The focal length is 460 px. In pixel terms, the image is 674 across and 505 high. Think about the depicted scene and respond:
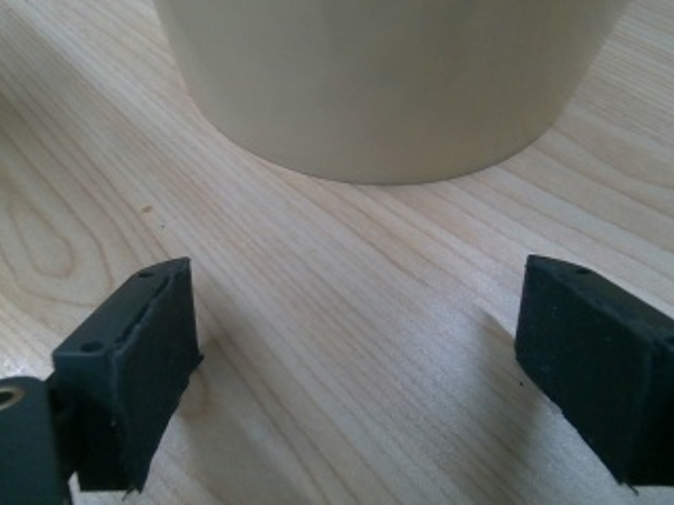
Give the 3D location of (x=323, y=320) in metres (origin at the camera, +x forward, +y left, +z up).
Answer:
(0.108, 0.003, -0.016)

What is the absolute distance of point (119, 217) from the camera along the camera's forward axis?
0.392 ft

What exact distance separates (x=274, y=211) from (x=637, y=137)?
11.0cm

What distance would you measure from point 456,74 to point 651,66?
0.335 ft

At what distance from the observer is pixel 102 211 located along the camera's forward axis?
0.395 ft

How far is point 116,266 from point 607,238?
0.414 feet

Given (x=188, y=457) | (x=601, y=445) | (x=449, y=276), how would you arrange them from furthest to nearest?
(x=449, y=276) > (x=188, y=457) > (x=601, y=445)

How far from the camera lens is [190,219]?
0.394 feet

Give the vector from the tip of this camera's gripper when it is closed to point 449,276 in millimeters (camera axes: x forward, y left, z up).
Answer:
(2, -24, 0)

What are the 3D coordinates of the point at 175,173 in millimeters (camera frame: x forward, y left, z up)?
(128, 46, 22)

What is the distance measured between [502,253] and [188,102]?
103mm

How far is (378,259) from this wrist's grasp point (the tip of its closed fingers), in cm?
0.9

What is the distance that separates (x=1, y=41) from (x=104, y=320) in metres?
0.15

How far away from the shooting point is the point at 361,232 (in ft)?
0.39

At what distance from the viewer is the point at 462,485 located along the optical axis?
0.300 ft

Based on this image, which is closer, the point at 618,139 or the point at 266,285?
the point at 266,285

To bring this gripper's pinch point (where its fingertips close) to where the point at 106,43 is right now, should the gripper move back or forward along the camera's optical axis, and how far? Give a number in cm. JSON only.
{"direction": "forward", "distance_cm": 4.2}

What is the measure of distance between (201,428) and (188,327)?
2.5cm

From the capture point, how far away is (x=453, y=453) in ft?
0.31

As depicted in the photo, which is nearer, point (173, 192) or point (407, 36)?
point (407, 36)

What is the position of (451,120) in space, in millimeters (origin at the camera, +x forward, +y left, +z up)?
(110, -27, 31)

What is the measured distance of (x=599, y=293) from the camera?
7.4 centimetres

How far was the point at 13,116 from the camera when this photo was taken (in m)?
0.14

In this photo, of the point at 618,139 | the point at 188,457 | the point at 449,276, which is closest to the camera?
the point at 188,457

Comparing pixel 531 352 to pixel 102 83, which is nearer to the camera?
pixel 531 352

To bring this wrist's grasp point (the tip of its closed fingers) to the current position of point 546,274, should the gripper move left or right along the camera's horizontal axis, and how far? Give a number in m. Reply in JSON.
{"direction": "right", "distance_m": 0.033}

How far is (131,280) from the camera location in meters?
0.08
